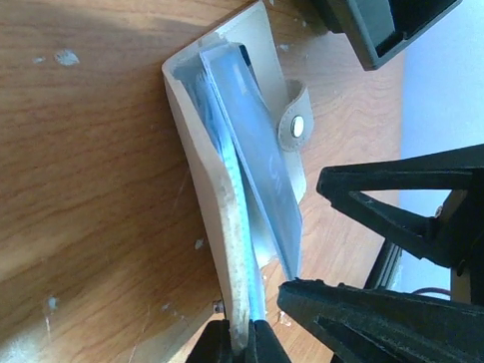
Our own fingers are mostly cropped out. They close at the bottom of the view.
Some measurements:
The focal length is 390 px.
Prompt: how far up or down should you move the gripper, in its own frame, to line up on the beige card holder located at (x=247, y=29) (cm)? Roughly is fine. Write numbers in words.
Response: Up seven centimetres.

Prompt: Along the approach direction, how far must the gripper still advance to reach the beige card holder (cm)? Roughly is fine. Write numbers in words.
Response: Eleven centimetres.

